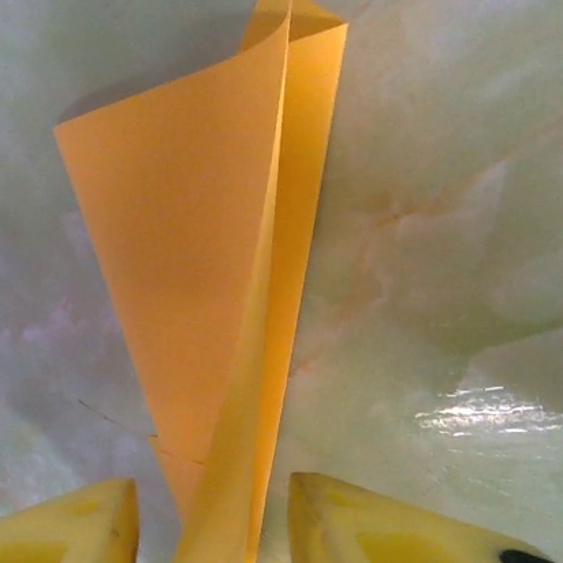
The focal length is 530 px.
| the paper plane near (x=187, y=267) in-plane TCP correction | Left 0.006 metres and up 0.023 metres |
| end effector to the paper plane near (x=187, y=267) axial | 0.052 metres |
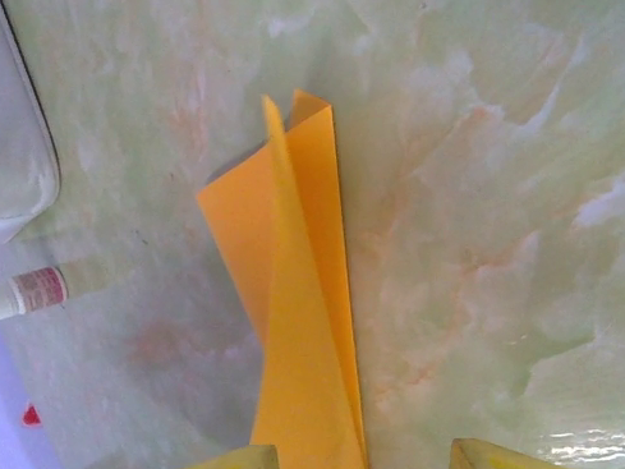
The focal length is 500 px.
| end effector to the paper plane near (x=302, y=349) axial | 0.081 metres |
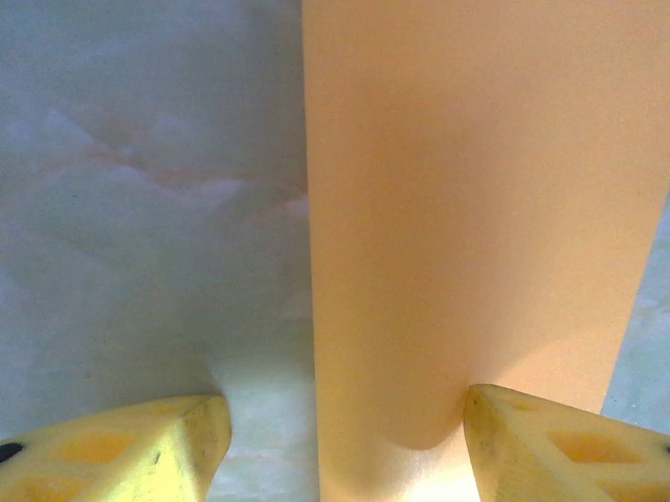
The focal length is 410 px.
| end effector to the paper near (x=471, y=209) axial | 0.011 metres |
